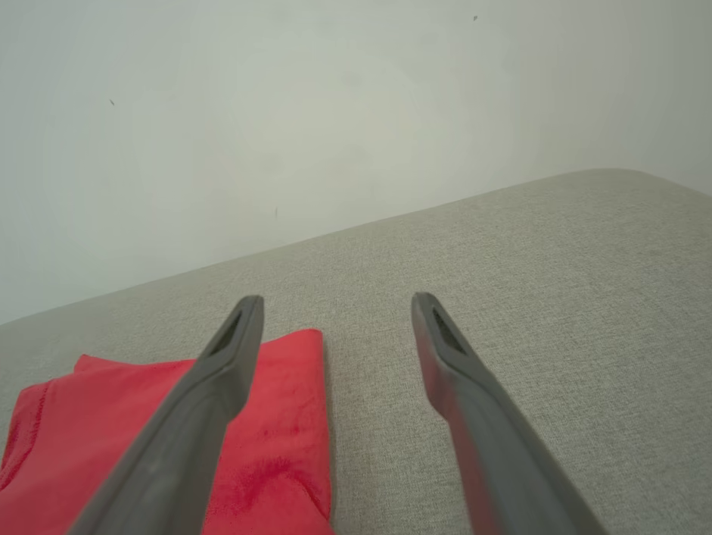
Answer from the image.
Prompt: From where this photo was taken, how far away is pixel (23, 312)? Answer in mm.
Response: 746 millimeters.

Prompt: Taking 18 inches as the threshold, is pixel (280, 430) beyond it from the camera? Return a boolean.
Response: False

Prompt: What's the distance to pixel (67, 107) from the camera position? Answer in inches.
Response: 23.3 inches.

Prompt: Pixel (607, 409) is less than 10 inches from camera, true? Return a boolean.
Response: True

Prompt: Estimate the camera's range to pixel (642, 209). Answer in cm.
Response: 34.3 centimeters.

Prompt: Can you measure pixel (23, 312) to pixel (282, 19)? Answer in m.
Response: 0.774 meters.

